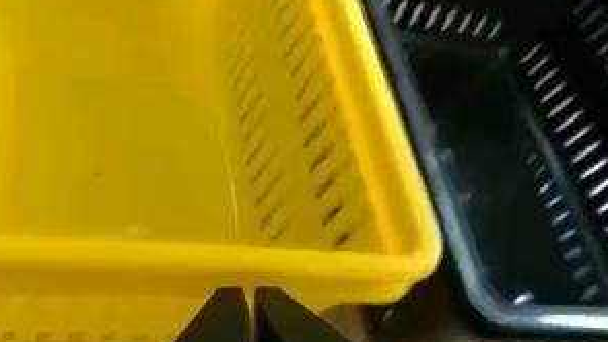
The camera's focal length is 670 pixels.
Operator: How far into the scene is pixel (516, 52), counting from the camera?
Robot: 27.2 centimetres
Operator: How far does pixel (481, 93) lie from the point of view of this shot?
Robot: 26.3 centimetres
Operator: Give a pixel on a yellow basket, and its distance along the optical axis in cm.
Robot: (69, 89), 18.8 centimetres
